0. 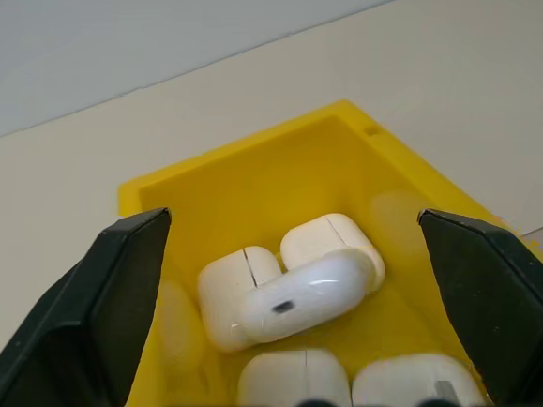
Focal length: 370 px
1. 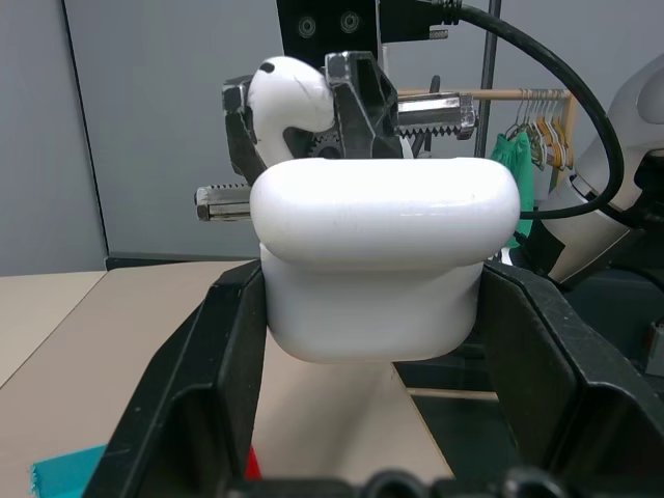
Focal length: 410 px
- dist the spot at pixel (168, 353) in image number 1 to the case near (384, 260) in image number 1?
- roughly 41 mm
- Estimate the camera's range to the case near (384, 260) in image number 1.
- Roughly 77 mm.
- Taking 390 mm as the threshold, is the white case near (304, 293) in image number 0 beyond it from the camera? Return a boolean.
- false
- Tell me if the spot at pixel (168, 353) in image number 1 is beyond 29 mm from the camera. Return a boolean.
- true
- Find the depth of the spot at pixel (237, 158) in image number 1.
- The spot at pixel (237, 158) in image number 1 sits about 108 mm away.
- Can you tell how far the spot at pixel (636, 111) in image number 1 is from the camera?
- Roughly 249 mm.
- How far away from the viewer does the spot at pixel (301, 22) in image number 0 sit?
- Roughly 409 mm.
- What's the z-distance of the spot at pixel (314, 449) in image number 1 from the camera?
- 282 mm from the camera.
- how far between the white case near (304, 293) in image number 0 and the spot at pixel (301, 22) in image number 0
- Somewhere around 351 mm.
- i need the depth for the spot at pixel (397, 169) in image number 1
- The spot at pixel (397, 169) in image number 1 sits about 77 mm away.
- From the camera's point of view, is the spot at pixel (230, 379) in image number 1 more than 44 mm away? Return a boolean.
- true
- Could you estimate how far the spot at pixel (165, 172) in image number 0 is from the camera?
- Around 169 mm.
